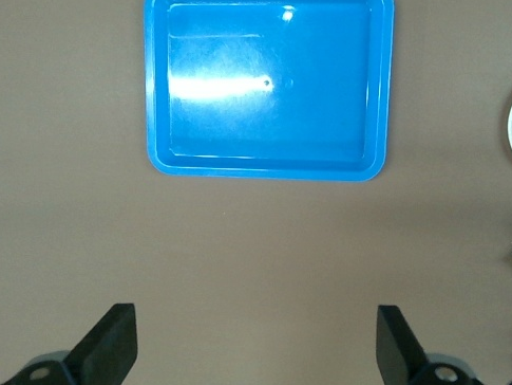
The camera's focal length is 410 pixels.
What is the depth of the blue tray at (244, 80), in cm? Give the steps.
Real size ≈ 33.5 cm
Opposite edges: (146, 80), (390, 80)
Size in the image = 390 - 146 = 244 px
Distance from the camera = focal length · real size / size in the image = 410 · 33.5 / 244 = 56.3 cm
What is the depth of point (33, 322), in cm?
66.2
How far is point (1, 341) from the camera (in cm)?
67.1
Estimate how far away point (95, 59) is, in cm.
59.2
